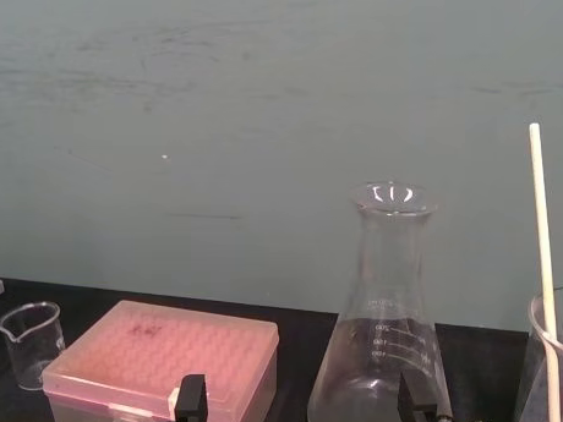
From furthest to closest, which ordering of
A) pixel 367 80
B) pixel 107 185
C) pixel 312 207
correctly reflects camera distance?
pixel 107 185
pixel 312 207
pixel 367 80

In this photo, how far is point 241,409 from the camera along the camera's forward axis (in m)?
0.243

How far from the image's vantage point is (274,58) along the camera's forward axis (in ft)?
1.984

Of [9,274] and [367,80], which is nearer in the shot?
[367,80]

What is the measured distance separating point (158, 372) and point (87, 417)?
45 mm

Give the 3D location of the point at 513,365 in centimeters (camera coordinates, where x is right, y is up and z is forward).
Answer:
(16.5, -11.0, 34.0)

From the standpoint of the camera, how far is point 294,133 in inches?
24.95

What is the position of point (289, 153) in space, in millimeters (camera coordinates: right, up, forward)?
(11, 76, 645)

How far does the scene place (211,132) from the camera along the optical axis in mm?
659

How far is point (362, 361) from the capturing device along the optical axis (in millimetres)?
253

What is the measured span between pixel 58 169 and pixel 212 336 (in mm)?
550

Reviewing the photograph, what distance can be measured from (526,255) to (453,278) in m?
0.096

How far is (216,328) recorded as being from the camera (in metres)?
0.305

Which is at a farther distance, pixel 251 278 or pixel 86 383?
pixel 251 278

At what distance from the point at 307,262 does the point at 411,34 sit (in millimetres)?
330

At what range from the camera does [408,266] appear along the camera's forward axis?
238mm

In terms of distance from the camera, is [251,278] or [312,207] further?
[251,278]

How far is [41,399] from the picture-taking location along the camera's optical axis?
1.043 ft

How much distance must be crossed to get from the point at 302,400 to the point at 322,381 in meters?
0.043

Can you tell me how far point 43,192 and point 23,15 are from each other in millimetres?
262

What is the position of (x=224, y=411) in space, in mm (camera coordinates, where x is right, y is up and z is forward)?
(-28, -100, 236)

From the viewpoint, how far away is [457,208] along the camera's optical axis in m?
0.623

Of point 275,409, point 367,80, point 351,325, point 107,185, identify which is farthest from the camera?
point 107,185
